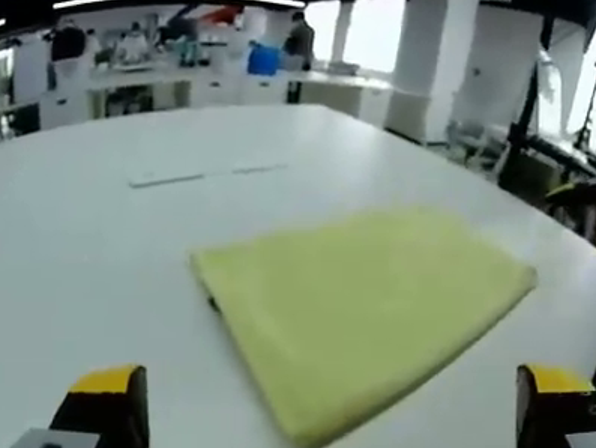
[INFO] sensor-to-point at column 565, row 36 distance: 255 cm
[INFO] sensor-to-point at column 270, row 394 distance: 20 cm
[INFO] sensor-to-point at column 93, row 385 distance: 7 cm
[INFO] sensor-to-point at column 228, row 48 distance: 220 cm
[INFO] sensor-to-point at column 263, row 172 distance: 55 cm
[INFO] sensor-to-point at column 476, row 66 distance: 378 cm
[INFO] the point at column 512, row 308 distance from lens: 29 cm
[INFO] the point at column 263, row 172 to the point at column 512, row 308 dist: 43 cm
